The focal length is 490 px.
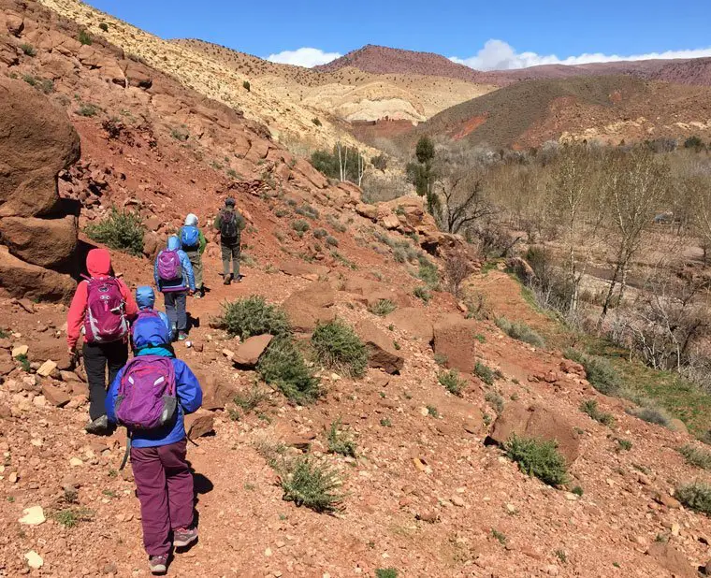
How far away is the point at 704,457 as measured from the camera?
8.31 metres

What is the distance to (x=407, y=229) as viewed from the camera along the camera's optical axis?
71.4 feet

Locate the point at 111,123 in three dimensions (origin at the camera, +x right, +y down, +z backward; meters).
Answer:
(-6.41, -4.34, -12.84)

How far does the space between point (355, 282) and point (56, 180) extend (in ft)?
21.1

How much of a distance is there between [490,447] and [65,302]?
6.11 m

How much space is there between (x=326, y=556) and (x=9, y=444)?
2.79m

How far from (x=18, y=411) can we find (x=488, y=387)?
7218 millimetres

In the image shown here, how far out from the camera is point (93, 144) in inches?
467

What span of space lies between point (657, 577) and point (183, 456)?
5.24 metres

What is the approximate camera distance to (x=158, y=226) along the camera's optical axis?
1088cm

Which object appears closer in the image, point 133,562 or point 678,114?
point 133,562

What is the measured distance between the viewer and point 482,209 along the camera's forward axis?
31.1 m

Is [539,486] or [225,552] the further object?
[539,486]

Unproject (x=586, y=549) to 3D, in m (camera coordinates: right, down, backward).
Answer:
(2.56, 2.89, -5.41)

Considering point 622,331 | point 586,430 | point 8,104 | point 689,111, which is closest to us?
point 8,104

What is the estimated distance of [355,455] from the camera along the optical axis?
18.9 ft

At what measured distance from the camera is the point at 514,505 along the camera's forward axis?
5.85 m

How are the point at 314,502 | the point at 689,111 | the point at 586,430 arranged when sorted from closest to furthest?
the point at 314,502, the point at 586,430, the point at 689,111

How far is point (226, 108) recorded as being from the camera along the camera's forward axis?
2155 cm

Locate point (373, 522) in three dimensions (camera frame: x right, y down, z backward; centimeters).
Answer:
(18, 225, -470)

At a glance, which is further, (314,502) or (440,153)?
(440,153)

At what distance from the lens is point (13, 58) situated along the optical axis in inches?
519

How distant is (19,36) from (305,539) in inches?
705
